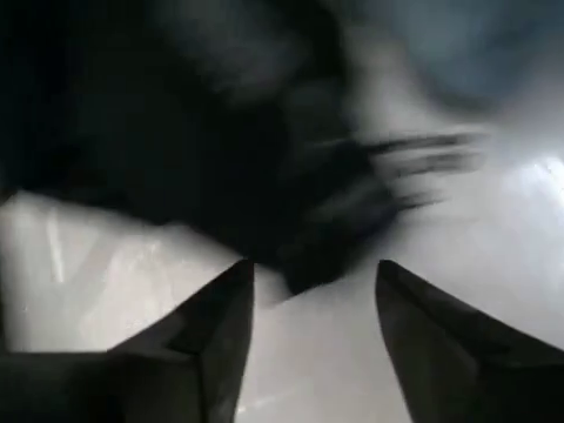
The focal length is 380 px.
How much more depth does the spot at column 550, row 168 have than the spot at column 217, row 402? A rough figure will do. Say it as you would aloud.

seven centimetres

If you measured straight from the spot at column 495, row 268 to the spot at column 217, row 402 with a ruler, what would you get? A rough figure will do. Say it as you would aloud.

twelve centimetres

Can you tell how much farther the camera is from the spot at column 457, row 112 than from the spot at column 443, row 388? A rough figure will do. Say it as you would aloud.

nine centimetres

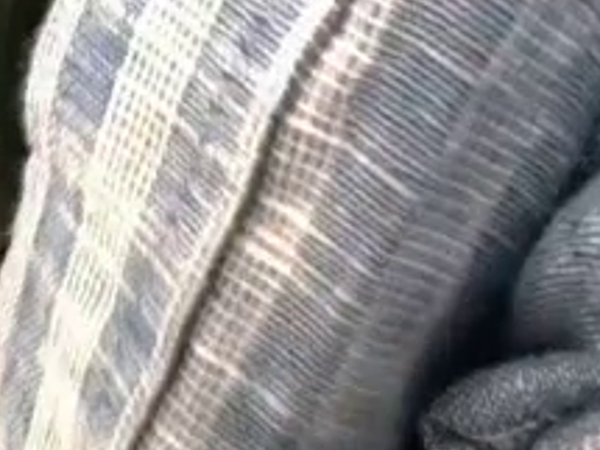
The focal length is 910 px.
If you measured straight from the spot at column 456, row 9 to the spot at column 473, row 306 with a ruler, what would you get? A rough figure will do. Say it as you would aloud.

three centimetres

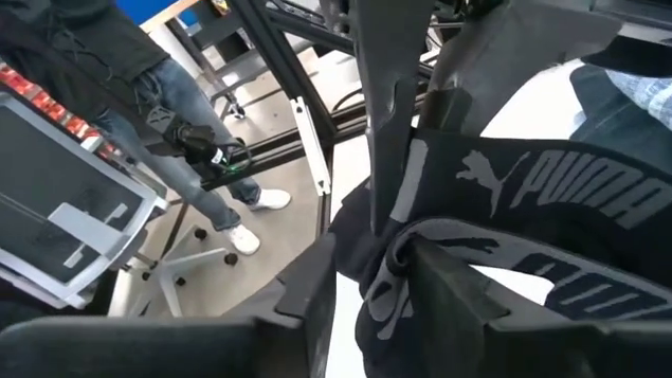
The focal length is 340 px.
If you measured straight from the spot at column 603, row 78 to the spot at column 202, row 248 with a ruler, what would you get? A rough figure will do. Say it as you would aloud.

two hundred centimetres

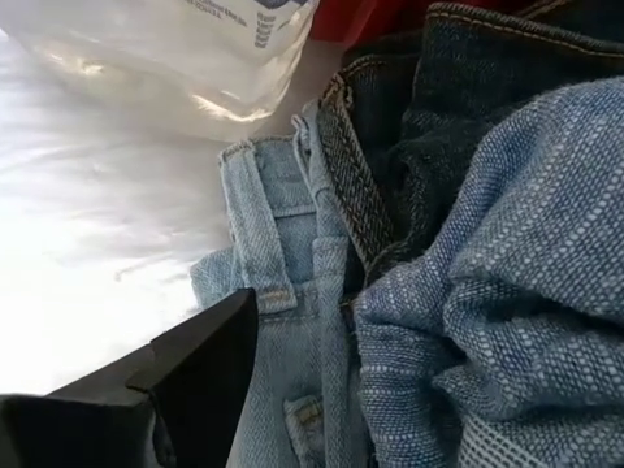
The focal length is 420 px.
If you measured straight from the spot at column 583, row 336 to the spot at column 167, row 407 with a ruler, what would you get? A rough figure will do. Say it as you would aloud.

six centimetres

